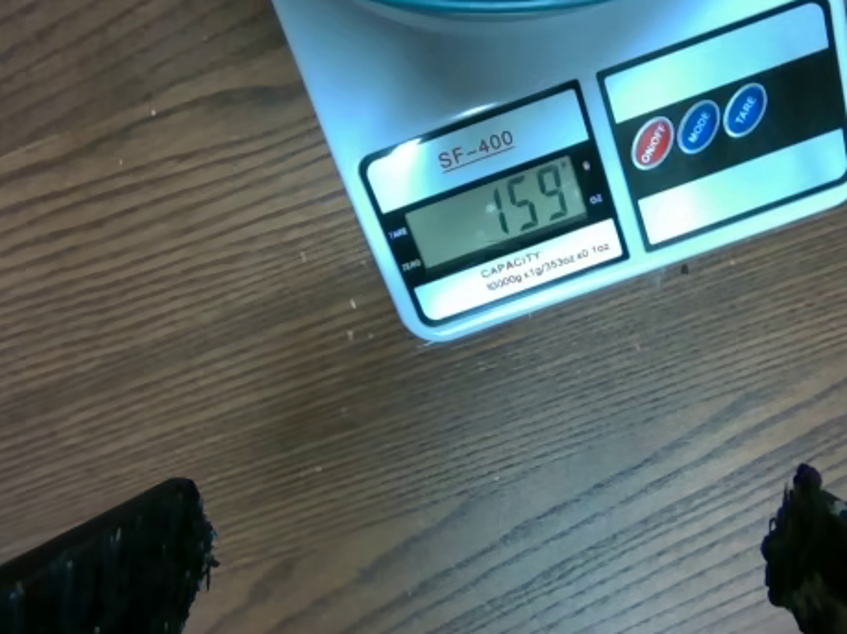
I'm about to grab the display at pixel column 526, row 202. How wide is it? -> 0.018 m
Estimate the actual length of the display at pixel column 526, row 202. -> 0.052 m
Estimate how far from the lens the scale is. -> 0.177 m
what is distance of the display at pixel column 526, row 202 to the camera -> 0.181 m
